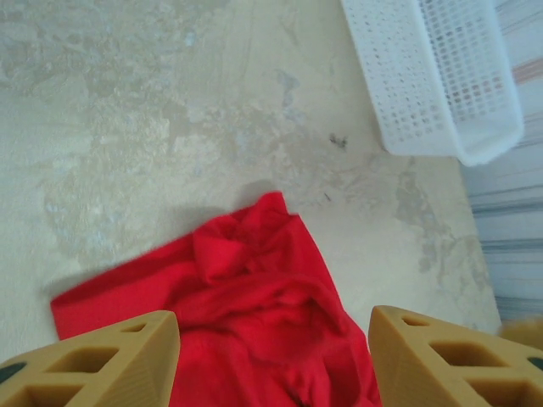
depth to point column 198, row 164:
11 inches
depth at point column 225, row 253:
9 inches
depth to point column 27, row 86:
8 inches
depth of point column 26, row 91:
8 inches
